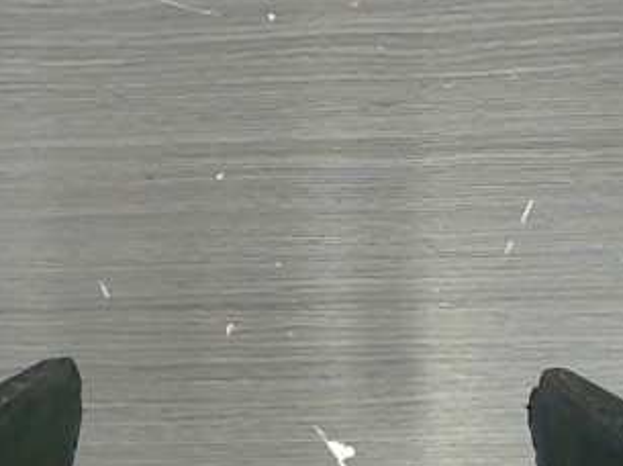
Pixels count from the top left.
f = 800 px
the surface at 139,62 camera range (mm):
354
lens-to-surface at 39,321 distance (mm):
342
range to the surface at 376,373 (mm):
335
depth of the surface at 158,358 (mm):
339
